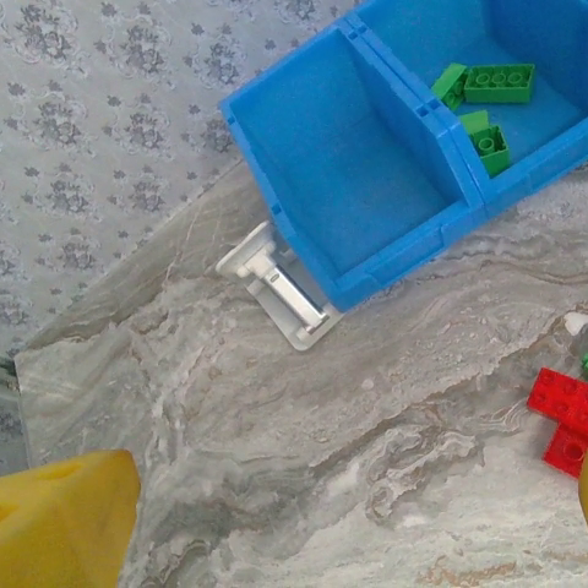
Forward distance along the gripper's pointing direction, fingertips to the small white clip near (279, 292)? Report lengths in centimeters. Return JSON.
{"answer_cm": 32.3}
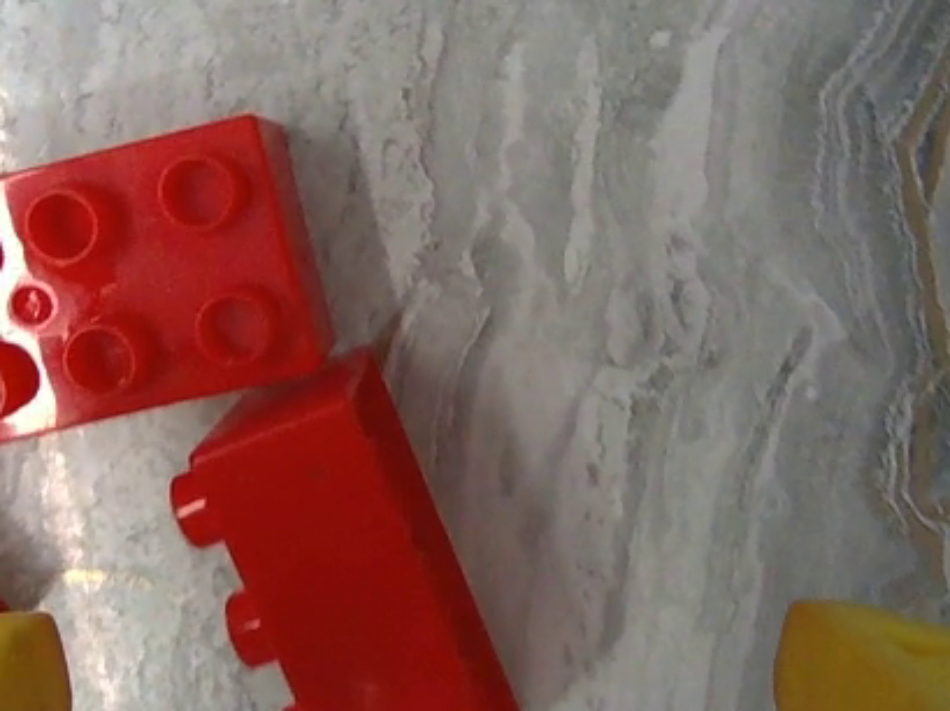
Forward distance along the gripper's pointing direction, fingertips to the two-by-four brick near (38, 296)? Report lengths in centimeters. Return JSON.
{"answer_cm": 2.9}
